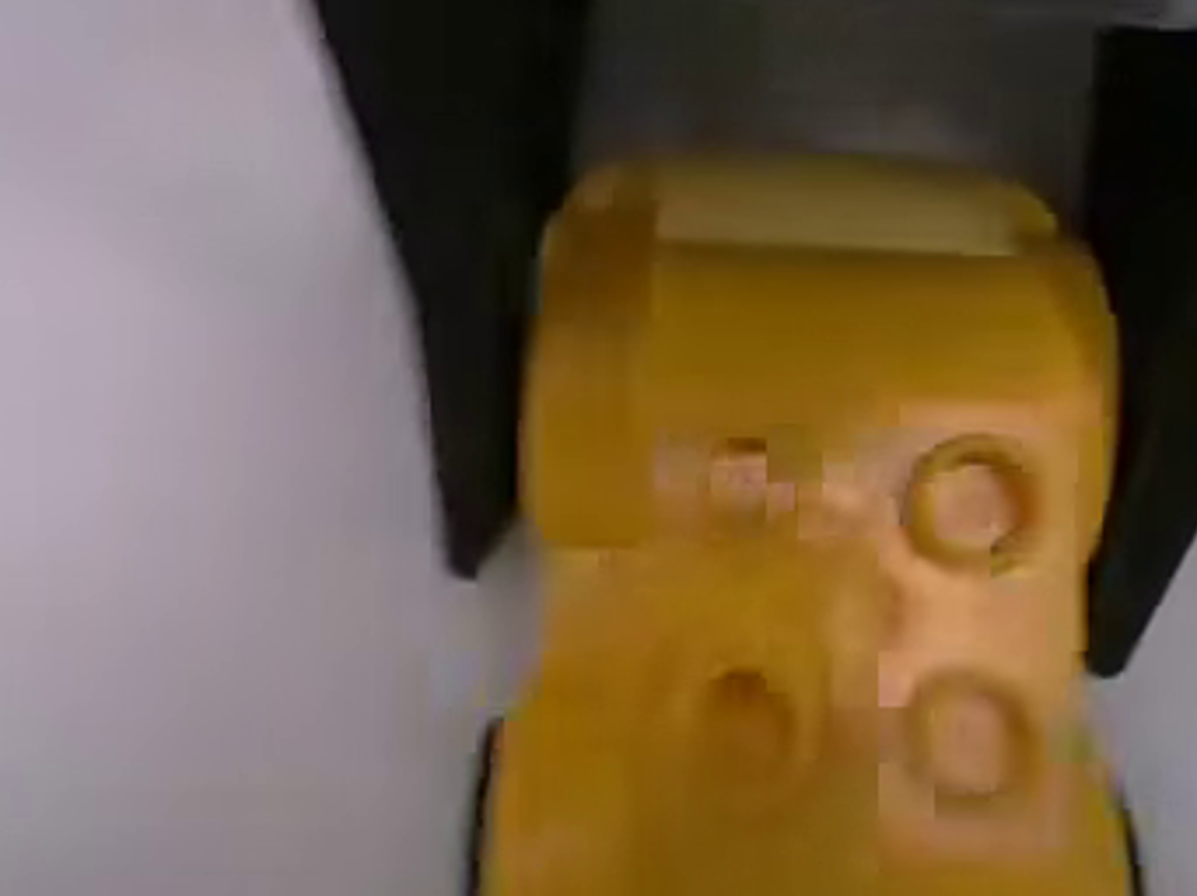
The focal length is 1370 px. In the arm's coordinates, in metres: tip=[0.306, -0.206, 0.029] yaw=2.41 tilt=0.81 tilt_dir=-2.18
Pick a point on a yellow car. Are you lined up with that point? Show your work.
Yellow car: pixel (824, 645)
Where the gripper would land if lowered vertically: (618, 766)
Gap right in the image ≈ 0.018 m
Gap up in the image ≈ 0.010 m
Image right, in the arm's axes = (cos(yaw), sin(yaw)) = (cos(2.41), sin(2.41)) = (-0.744, 0.668)
Image up, in the arm's axes = (-sin(yaw), cos(yaw)) = (-0.668, -0.744)
Move = gap right × image right + gap up × image up = 0.018 × (-0.744, 0.668) + 0.010 × (-0.668, -0.744) = (-0.020, 0.005) m
New position = tip + move = (0.306, -0.206) + (-0.020, 0.005) = (0.286, -0.201) m
Length of the move = √((-0.020)² + 0.005²) = 0.021 m
Lined up (within 0.02 m)? 0.021 ≥ 0.02, so no
